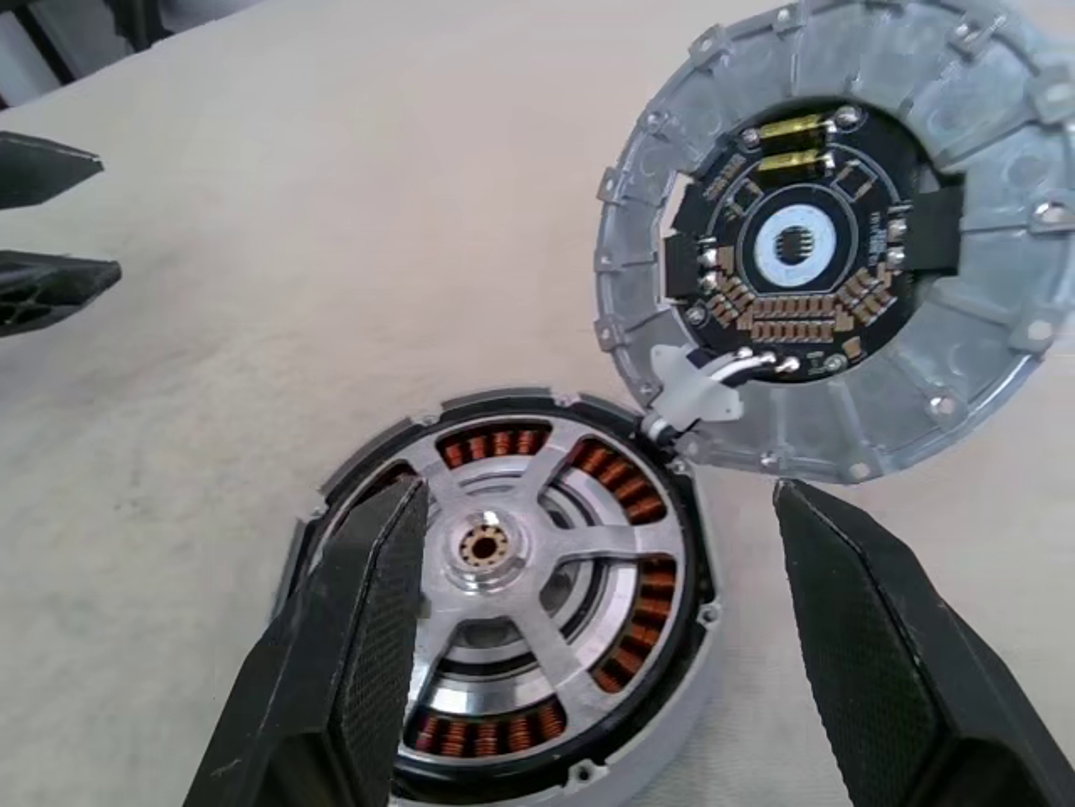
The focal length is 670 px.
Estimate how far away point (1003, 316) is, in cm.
9.3
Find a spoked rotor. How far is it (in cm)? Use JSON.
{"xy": [482, 540], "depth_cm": 13.1}
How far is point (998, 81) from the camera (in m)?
0.09
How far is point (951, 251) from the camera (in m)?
0.10
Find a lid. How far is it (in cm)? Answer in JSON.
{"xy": [991, 370], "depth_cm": 9.5}
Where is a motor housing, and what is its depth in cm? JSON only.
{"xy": [503, 406], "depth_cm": 15.2}
